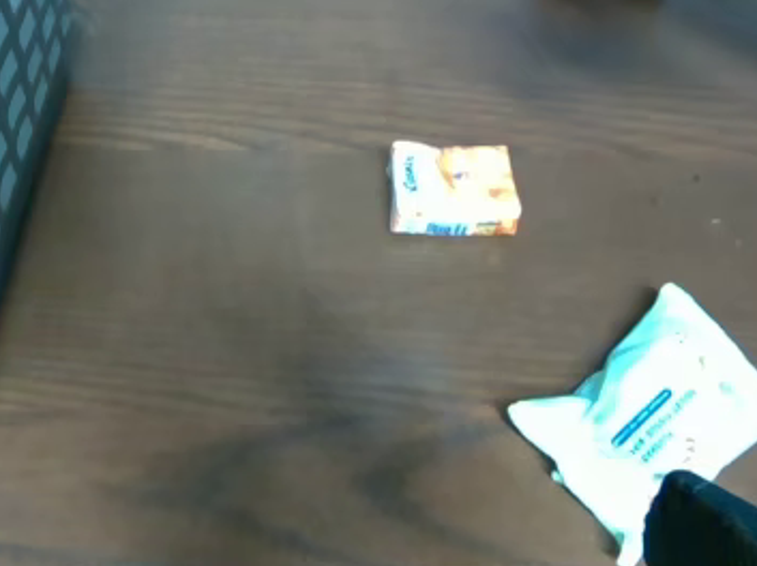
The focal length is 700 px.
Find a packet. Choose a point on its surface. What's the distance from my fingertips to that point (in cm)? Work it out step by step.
Where the fingertips would meet: pixel (305, 509), depth ~ 9.5 cm
Packet: pixel (676, 408), depth ~ 32.7 cm
Forward = object depth - fingertip depth = 32.7 - 9.5 = 23.2 cm
Right of the fingertips ~ 17.3 cm
Down from the fingertips ~ 3.5 cm
Distance = sqrt(forward**2 + right**2 + down**2) = sqrt(23.2**2 + 17.3**2 + 3.5**2) = 29.2 cm
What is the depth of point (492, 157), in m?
0.41
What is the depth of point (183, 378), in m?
0.36
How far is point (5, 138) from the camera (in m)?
0.35
